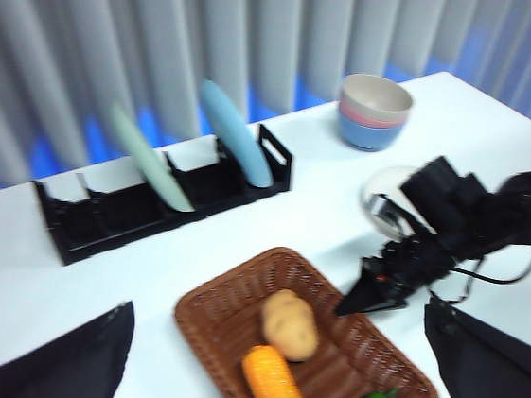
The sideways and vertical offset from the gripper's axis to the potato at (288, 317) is 0.3in right and 8.6in down.
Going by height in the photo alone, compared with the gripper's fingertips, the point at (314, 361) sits lower.
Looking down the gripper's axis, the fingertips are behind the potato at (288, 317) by 13.5in.
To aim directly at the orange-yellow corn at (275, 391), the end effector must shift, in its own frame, down.
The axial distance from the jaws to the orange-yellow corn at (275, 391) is 10.5in.
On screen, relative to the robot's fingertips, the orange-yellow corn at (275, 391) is lower.
